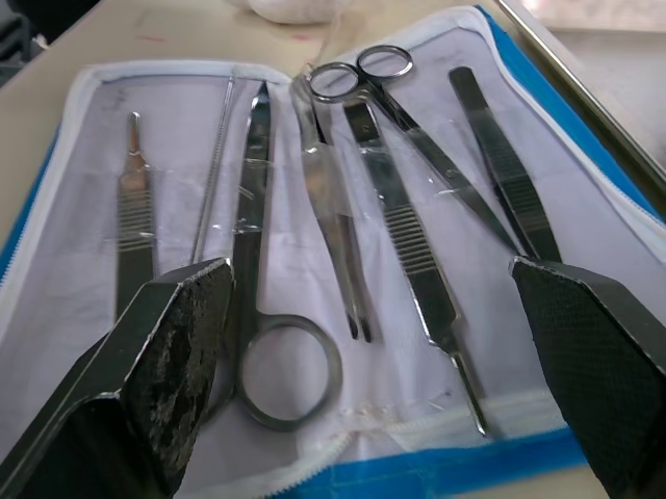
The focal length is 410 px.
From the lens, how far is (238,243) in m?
0.11

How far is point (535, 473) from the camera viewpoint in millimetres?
79

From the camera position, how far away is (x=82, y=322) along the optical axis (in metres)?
0.10

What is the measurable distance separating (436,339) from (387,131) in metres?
0.08

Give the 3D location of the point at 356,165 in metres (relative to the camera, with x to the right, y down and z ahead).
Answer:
(0.007, -0.027, 0.135)

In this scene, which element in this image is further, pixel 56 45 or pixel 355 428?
pixel 56 45

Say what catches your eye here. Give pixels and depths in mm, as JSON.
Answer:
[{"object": "instruments", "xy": [343, 198], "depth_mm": 125}]

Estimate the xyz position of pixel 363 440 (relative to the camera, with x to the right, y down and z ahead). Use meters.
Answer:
(0.006, 0.039, 0.084)

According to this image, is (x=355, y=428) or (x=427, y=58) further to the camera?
(x=427, y=58)

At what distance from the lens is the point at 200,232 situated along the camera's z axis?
11.4cm

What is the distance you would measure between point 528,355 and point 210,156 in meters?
0.11

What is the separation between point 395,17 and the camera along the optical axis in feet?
0.74

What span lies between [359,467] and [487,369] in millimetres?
35

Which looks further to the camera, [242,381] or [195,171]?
[195,171]

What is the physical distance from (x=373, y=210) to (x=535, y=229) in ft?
0.15

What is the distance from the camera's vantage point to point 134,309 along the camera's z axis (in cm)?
6.5

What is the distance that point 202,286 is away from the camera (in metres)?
0.08

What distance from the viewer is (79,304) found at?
0.10 meters
